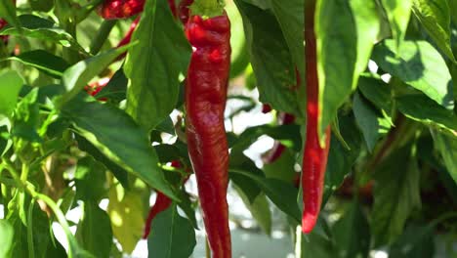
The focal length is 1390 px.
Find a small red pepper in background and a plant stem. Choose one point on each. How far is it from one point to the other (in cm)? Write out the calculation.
Small red pepper in background: at (159, 204), depth ≈ 114.2 cm
Plant stem: at (102, 35), depth ≈ 106.5 cm
Gap in the image plane ≈ 14.0 cm
Depth gap = 114.2 - 106.5 = 7.7 cm
Straight-line distance = sqrt(gap in the image plane^2 + depth gap^2) = sqrt(14.0^2 + 7.7^2) = 16.0 cm
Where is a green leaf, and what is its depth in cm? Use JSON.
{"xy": [118, 140], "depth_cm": 82.6}
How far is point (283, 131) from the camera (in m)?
1.11
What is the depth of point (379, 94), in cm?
101.4
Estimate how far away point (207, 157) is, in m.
0.97
